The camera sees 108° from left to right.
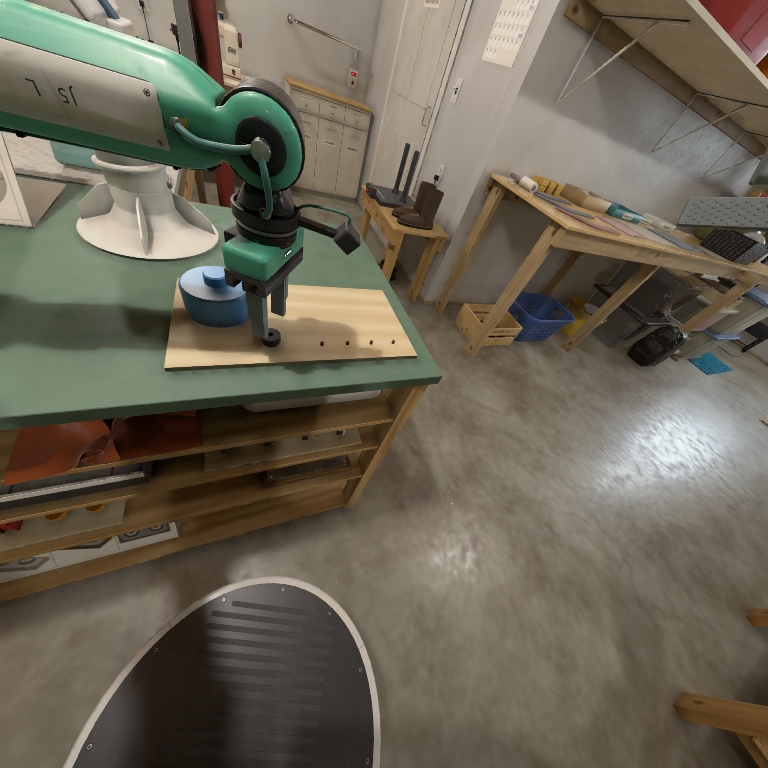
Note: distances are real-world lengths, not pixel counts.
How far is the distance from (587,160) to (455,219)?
913 millimetres

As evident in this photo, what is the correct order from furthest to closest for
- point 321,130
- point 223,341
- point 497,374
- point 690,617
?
point 321,130 → point 497,374 → point 690,617 → point 223,341

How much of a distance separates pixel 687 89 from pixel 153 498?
10.760 feet

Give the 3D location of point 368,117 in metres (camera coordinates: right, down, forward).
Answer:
(-0.156, -2.686, 2.801)

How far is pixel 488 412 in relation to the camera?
1.728 metres

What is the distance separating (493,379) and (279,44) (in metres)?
3.504

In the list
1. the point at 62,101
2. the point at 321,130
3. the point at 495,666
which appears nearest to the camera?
the point at 62,101

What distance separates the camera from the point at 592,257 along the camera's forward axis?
2589mm

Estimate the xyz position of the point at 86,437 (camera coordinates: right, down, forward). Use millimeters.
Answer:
(-470, 84, 439)

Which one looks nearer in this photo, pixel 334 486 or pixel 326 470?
pixel 326 470

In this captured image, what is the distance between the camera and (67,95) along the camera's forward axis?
0.196m

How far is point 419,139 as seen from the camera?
2147mm

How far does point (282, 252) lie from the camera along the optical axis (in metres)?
0.320

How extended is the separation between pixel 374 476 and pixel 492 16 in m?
2.497

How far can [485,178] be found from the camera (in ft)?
5.547

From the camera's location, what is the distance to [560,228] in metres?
1.346

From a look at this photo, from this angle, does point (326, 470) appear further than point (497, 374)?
No

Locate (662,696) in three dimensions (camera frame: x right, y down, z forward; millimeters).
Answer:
(1030, 1156, 1028)

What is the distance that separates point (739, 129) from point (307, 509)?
3779mm

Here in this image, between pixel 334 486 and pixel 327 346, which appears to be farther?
pixel 334 486

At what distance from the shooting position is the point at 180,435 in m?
0.486

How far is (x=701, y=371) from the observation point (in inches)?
121.68

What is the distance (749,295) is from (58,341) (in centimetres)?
442.1
